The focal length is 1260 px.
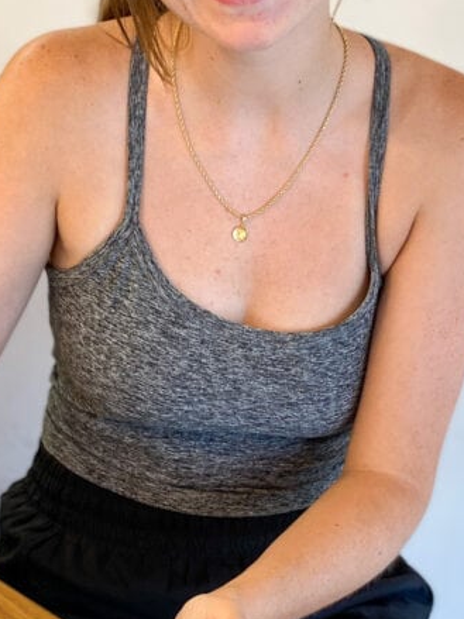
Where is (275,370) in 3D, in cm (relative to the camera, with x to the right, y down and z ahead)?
(4, 6, 126)

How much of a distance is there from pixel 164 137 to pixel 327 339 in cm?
27

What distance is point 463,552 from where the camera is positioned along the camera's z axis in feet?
6.55

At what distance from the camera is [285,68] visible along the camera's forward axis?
1273mm

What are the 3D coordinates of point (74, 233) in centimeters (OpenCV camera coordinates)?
(-16, -8, 128)

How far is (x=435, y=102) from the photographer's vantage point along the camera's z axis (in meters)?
1.31

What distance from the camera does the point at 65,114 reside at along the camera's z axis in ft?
4.17

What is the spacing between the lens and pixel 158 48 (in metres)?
1.30

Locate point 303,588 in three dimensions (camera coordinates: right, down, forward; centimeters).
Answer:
(6, 24, 108)

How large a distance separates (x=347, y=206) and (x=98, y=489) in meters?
0.40

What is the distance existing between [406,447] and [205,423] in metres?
0.21

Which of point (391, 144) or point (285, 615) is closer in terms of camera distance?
point (285, 615)

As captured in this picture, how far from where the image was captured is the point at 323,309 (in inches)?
50.0

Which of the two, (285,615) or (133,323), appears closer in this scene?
(285,615)

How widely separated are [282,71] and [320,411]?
0.34m

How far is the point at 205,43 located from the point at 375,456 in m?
0.45

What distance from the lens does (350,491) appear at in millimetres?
1173

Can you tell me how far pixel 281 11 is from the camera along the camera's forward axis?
1170 mm

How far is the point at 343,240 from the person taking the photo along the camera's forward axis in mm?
1278

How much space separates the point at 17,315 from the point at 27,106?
0.21 m
